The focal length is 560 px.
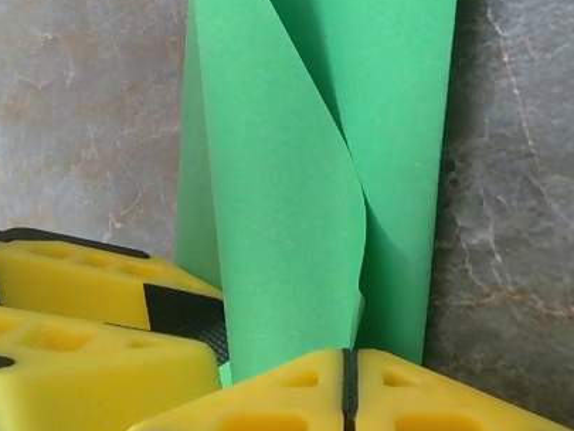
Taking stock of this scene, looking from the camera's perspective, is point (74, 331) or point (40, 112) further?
point (40, 112)

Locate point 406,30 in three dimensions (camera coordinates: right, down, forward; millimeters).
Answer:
(18, -29, 83)

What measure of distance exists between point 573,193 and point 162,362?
76mm

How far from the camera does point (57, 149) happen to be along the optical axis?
0.255 m

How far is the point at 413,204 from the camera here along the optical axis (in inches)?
3.46

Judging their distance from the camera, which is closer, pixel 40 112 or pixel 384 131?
pixel 384 131

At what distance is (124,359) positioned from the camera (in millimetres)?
102

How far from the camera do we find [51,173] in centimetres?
26.7

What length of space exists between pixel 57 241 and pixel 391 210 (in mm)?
106

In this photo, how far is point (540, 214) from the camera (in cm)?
7.4

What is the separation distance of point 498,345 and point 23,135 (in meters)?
0.282

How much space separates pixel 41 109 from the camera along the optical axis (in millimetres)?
270

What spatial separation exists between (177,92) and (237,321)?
72 mm

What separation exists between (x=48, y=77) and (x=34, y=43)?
25 millimetres

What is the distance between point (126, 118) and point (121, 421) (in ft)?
0.373

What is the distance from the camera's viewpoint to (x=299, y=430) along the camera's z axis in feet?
0.238

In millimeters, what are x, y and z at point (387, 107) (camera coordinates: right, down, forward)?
(16, -18, 88)

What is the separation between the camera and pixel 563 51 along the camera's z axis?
6.8 centimetres

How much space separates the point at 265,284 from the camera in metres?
0.110

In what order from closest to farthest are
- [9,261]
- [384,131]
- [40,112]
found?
[384,131] < [9,261] < [40,112]

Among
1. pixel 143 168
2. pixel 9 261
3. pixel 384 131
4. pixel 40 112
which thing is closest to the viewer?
pixel 384 131

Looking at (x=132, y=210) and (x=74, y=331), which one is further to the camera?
(x=132, y=210)

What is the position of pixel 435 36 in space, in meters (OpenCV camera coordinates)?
(0.022, -0.027, 0.080)
